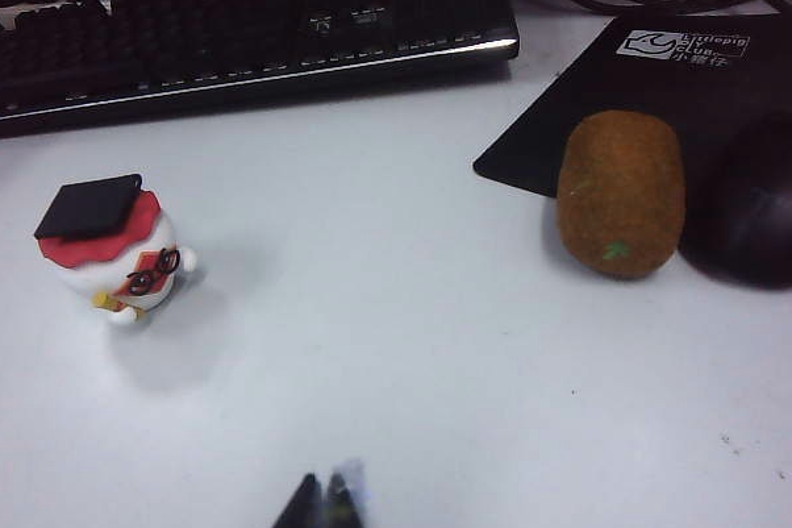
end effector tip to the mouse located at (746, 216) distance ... 22.7 cm
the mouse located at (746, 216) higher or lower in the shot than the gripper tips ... higher
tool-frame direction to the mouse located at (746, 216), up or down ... down
